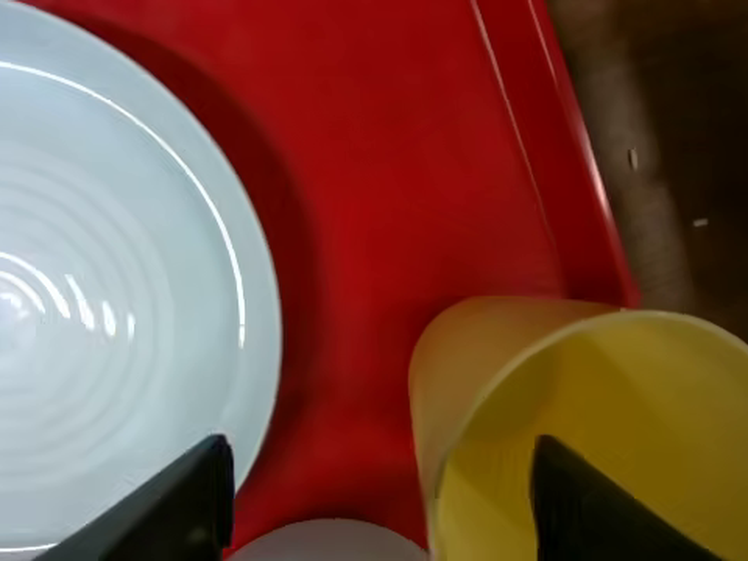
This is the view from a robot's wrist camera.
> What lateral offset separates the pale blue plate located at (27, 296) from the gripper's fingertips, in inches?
Left: 4.4 inches
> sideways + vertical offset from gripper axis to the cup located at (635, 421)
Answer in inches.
Right: 2.7 inches / down: 0.8 inches
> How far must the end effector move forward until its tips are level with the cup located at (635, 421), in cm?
3.4 centimetres
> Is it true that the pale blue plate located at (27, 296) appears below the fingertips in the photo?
No
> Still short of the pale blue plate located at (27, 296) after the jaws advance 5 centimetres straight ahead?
Yes
